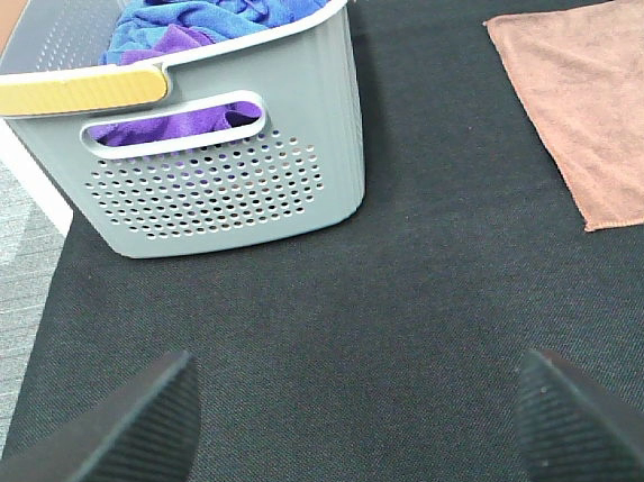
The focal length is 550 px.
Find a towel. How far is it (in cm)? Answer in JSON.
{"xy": [615, 79], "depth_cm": 55.6}
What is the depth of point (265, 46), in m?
0.327
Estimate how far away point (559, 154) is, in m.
0.500
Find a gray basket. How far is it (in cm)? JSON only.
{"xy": [281, 176], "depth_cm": 41.3}
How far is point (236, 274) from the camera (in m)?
0.456
